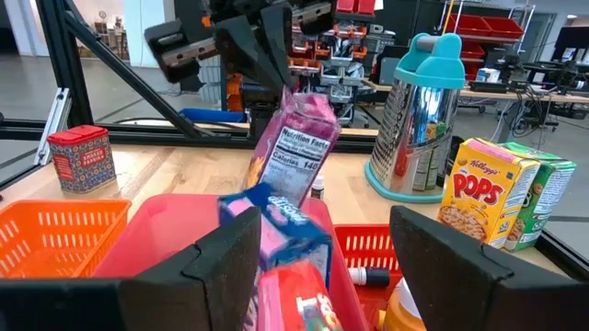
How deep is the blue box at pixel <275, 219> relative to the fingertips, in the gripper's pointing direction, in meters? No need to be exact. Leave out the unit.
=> 0.04
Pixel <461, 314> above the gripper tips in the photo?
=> No
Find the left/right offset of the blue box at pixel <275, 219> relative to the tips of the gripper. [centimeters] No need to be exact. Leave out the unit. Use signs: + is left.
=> +2
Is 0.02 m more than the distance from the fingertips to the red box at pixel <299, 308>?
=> No
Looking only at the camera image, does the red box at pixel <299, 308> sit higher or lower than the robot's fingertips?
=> Lower
